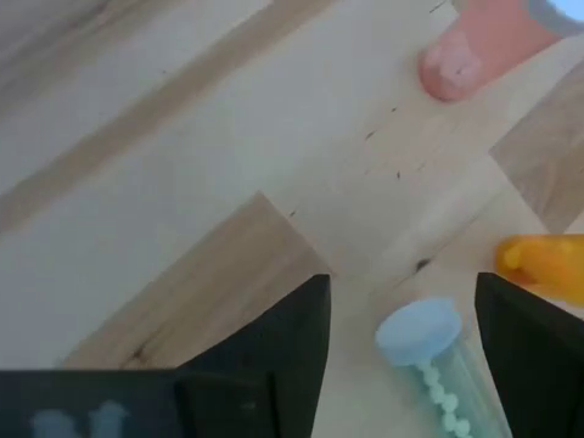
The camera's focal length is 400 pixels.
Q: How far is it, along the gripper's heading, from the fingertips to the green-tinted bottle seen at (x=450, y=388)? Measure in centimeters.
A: roughly 1.7 cm
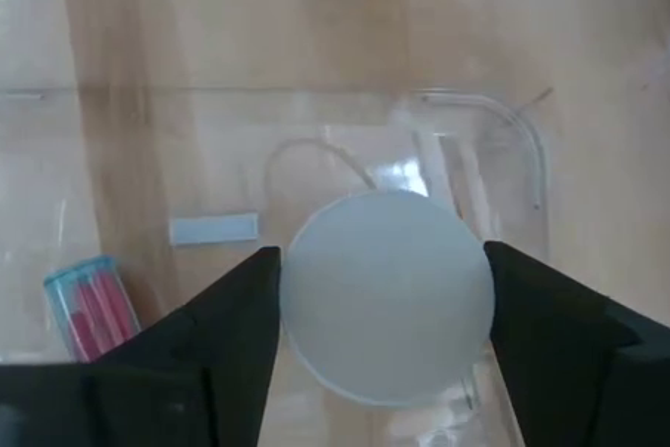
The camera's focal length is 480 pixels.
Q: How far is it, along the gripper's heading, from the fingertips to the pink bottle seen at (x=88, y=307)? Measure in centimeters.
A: roughly 4.2 cm
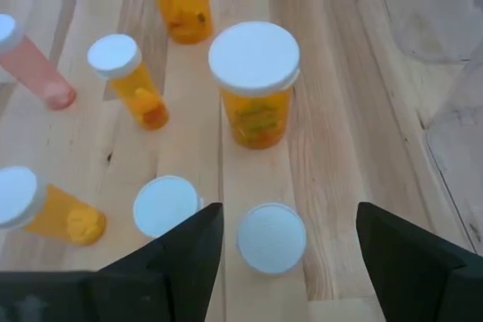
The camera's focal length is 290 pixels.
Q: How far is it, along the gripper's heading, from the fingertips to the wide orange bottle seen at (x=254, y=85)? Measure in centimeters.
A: roughly 4.3 cm
